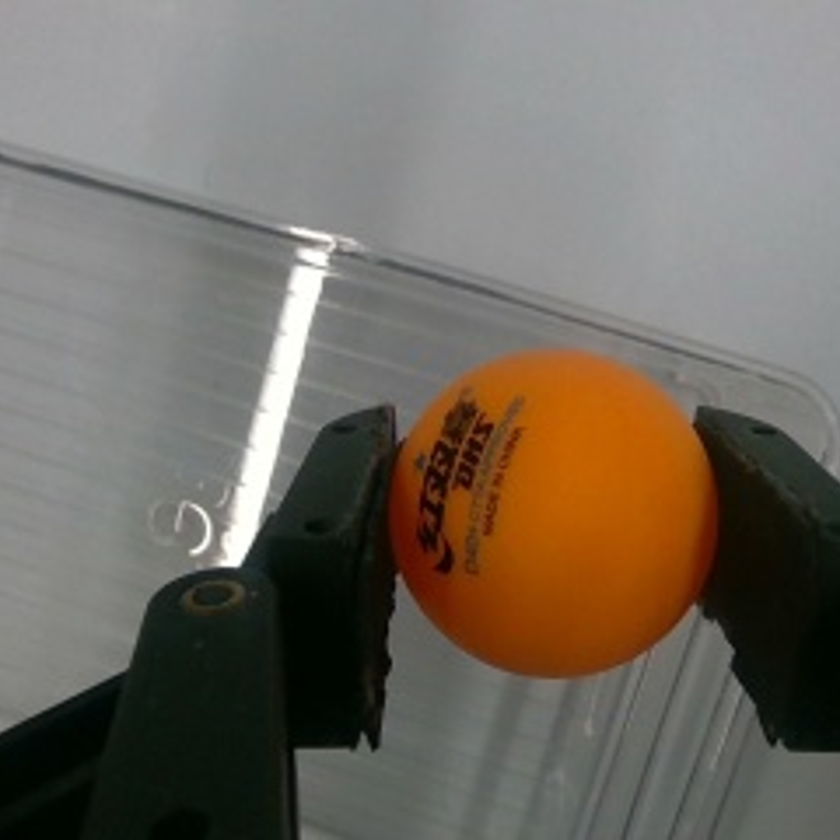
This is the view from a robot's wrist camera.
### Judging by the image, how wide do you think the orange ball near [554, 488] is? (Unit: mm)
34 millimetres

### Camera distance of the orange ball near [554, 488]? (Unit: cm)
7.2 centimetres

